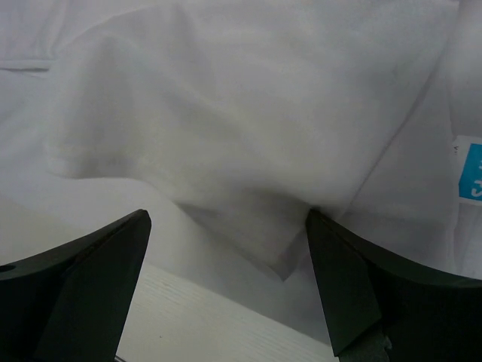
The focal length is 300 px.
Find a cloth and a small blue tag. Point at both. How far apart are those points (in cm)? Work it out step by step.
Cloth: at (258, 111), depth ≈ 14.4 cm
Small blue tag: at (468, 185), depth ≈ 11.5 cm
Offset in the image plane ≈ 8.9 cm
Depth offset = 14.4 − 11.5 = 2.9 cm
Distance = √(offset in the image plane² + depth offset²) = √(8.9² + 2.9²) = 9.4 cm
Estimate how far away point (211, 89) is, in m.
0.151
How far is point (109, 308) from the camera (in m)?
0.104
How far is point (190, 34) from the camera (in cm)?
14.6
